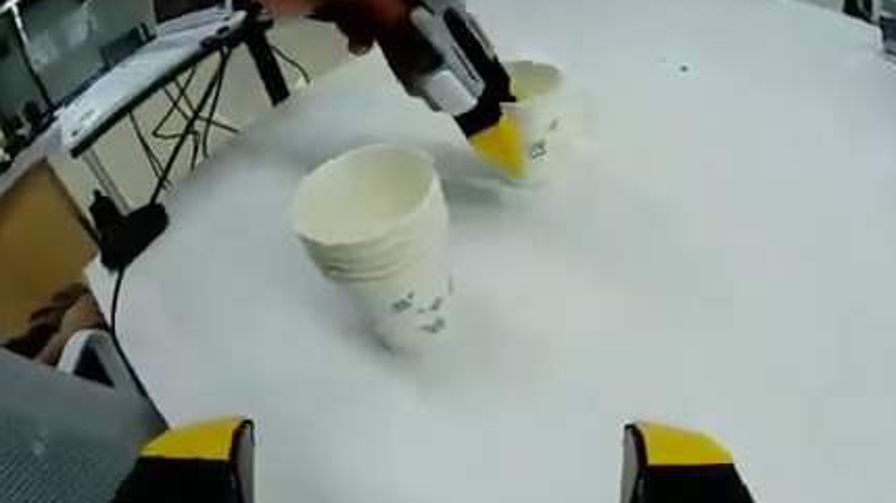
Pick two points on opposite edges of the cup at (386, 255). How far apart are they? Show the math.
True span ~ 11.9 cm
Edge pixels: (346, 153), (423, 346)
Apparent span = sqrt((423 - 346)**2 + (346 - 153)**2) = 208 px
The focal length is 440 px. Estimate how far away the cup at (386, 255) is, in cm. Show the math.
Depth = focal length * true span / apparent span = 440 * 11.9 / 208 = 25.2 cm
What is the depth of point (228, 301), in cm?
32.5
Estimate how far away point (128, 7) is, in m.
3.86
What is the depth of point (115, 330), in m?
0.32
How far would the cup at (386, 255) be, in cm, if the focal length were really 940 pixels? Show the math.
Depth = focal length * true span / apparent span = 940 * 11.9 / 208 = 53.8 cm
